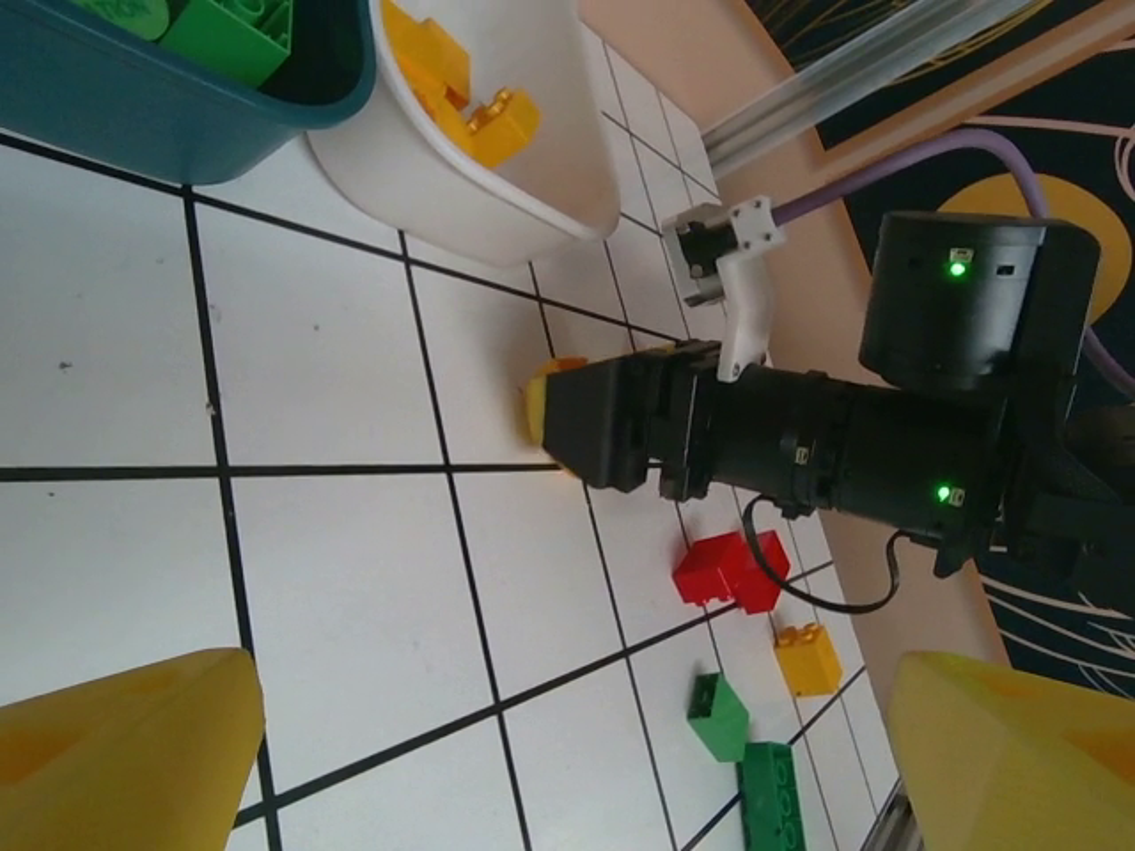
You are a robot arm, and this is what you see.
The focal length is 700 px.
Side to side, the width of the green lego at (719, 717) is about 0.05 m.
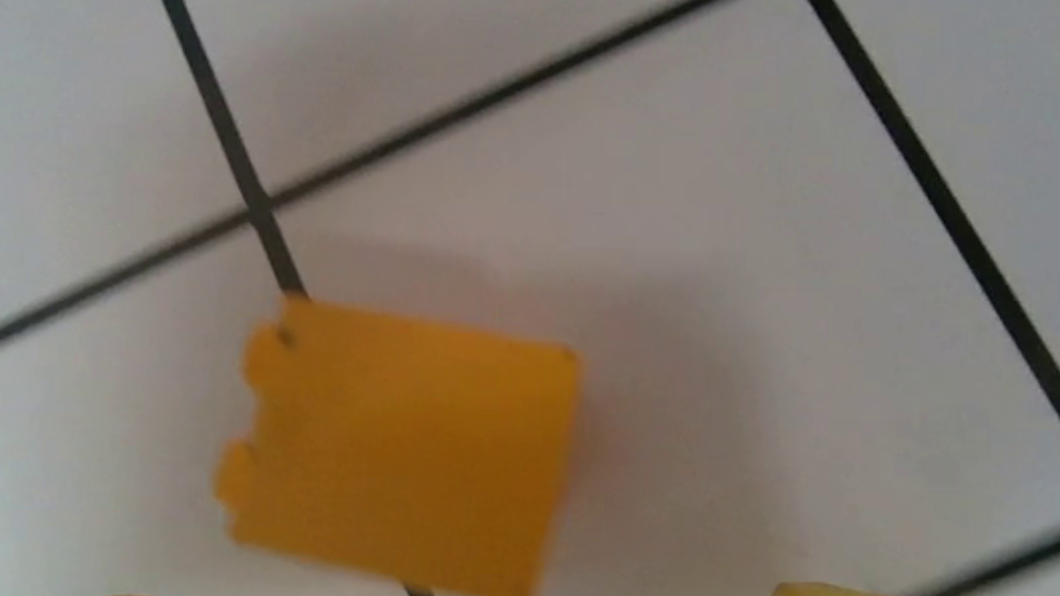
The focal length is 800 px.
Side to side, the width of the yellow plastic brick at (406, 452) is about 0.04 m.
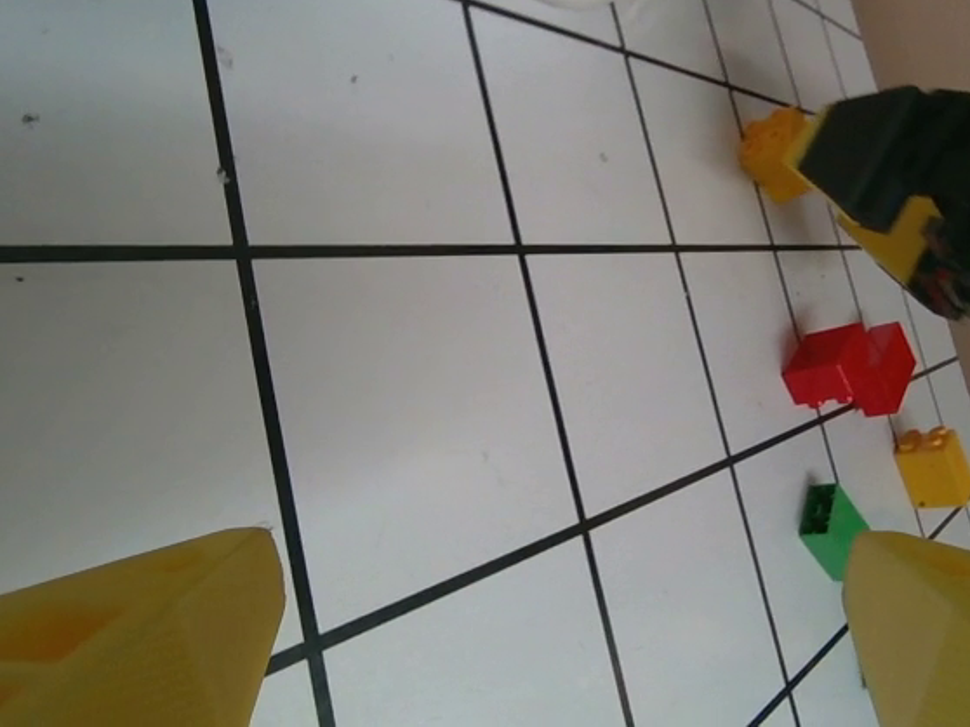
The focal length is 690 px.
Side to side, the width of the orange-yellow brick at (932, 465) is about 0.04 m.
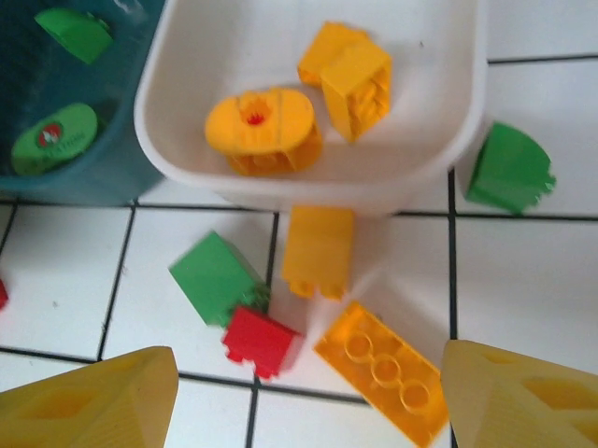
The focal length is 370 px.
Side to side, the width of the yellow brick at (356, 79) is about 0.04 m.
